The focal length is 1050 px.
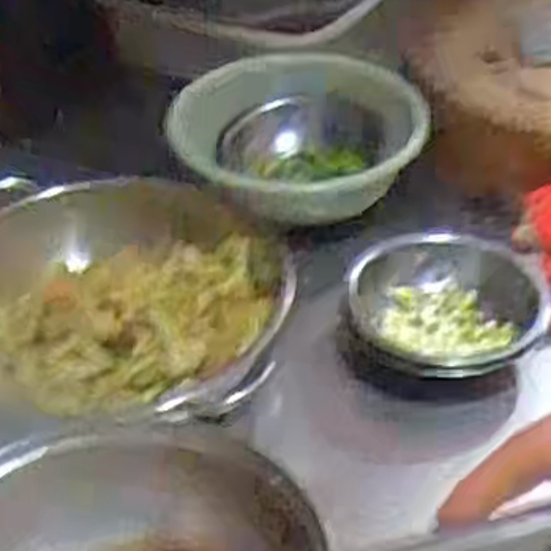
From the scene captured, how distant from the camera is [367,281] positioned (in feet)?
3.071

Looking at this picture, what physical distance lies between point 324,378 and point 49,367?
0.700 feet

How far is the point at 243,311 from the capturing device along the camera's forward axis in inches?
35.47

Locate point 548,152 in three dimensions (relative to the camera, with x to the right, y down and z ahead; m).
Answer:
(0.263, -0.119, 1.001)

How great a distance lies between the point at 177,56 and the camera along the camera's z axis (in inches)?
48.71

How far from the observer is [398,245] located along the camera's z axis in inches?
37.33

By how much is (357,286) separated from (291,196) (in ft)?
0.388

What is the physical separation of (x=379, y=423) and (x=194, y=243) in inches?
10.18

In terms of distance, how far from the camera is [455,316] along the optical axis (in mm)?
917

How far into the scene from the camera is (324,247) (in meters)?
1.036

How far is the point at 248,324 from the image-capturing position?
0.884 metres

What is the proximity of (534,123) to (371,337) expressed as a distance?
13.34 inches

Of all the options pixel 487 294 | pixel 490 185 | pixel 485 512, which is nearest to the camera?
pixel 485 512

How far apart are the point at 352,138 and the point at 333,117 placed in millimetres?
36

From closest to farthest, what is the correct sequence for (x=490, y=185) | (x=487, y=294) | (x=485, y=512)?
(x=485, y=512) → (x=487, y=294) → (x=490, y=185)

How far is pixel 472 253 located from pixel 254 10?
0.405 metres

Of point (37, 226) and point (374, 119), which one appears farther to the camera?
point (374, 119)

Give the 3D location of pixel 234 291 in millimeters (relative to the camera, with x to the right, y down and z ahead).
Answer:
(-35, 14, 912)

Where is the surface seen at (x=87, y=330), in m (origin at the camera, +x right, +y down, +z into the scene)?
(-0.145, 0.043, 0.815)

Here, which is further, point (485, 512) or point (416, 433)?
point (416, 433)

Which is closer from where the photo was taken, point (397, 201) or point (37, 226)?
point (37, 226)

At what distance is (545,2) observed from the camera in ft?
4.197

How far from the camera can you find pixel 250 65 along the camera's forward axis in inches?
45.83
